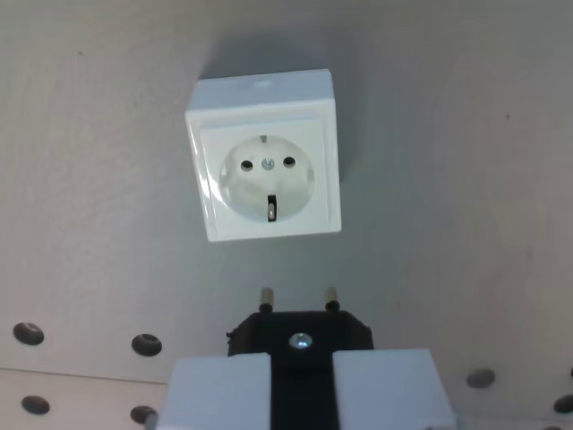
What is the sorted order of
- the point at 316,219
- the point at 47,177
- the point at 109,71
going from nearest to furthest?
the point at 316,219 < the point at 109,71 < the point at 47,177

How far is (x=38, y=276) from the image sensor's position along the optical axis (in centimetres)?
30.7

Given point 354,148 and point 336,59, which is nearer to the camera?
point 336,59

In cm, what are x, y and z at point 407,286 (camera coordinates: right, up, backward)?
(6.9, -3.4, -31.2)

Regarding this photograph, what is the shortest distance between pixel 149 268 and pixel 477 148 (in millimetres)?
186

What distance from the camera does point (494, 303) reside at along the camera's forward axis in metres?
0.319

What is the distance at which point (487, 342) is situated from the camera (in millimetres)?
333

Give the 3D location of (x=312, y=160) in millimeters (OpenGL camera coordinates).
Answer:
(10, 27, -222)

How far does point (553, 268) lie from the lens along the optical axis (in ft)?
1.011

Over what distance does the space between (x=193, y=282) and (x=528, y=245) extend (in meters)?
0.187

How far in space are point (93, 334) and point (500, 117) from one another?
0.256 meters

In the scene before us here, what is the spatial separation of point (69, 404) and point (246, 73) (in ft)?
0.803

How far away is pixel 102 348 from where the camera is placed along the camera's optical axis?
1.090ft

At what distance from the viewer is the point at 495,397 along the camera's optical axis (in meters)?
0.355

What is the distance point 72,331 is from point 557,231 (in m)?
0.282

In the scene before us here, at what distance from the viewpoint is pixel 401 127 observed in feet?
0.881

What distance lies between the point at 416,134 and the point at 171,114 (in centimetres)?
12.1

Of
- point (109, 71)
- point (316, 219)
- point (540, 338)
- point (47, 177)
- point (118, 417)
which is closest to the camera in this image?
point (316, 219)

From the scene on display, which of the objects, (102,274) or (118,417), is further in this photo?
(118,417)

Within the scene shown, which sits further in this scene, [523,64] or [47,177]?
[47,177]

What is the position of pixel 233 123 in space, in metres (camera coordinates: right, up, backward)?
(-0.022, 0.041, -0.216)

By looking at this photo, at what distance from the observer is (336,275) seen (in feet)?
1.013

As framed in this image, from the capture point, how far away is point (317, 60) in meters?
0.253
